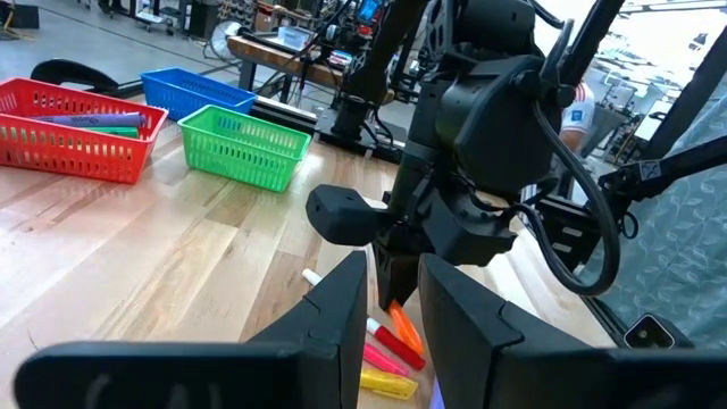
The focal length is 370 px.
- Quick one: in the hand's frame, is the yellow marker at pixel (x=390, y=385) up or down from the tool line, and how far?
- 15.8 cm down.
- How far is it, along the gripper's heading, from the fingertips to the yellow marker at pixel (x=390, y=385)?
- 11.2 cm.
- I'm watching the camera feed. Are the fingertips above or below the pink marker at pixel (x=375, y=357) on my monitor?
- Above.
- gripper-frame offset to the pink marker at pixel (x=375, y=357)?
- 0.3 cm left, 15.3 cm down, 13.6 cm forward.
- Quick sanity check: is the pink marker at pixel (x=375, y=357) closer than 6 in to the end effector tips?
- No.
